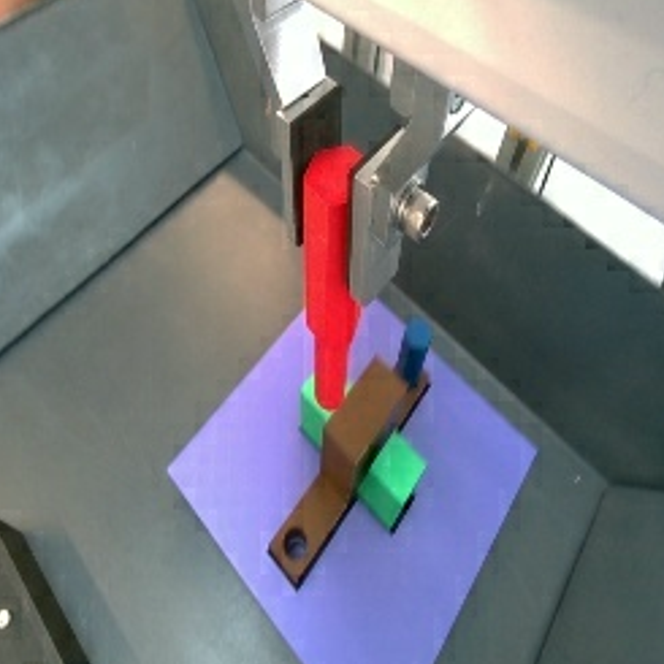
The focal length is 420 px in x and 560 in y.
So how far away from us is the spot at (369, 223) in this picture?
12.1 centimeters.

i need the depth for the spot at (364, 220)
12.2 centimeters.

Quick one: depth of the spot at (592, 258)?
33.5 centimeters.

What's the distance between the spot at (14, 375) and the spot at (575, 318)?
55.2 centimeters.

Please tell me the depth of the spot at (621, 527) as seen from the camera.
38.5 centimeters.

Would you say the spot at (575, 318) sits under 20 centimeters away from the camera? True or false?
False.

